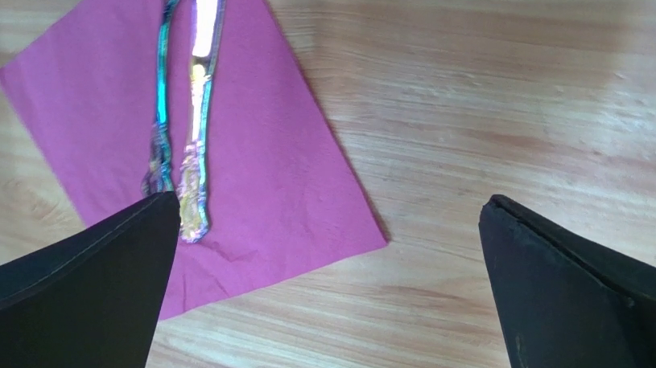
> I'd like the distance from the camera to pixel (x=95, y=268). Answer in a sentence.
The distance between the camera and pixel (x=95, y=268) comes out to 10.2 centimeters.
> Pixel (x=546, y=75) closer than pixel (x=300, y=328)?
yes
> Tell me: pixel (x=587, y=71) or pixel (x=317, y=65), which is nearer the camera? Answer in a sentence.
Between pixel (x=587, y=71) and pixel (x=317, y=65), the one more in the foreground is pixel (x=587, y=71).
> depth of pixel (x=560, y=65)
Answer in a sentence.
The depth of pixel (x=560, y=65) is 21.8 centimeters.
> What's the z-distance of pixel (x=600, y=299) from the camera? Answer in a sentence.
From the viewpoint of this photo, pixel (x=600, y=299) is 8.4 centimeters away.
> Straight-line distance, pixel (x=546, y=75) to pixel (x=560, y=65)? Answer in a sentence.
distance from pixel (x=546, y=75) to pixel (x=560, y=65) is roughly 0.7 centimeters
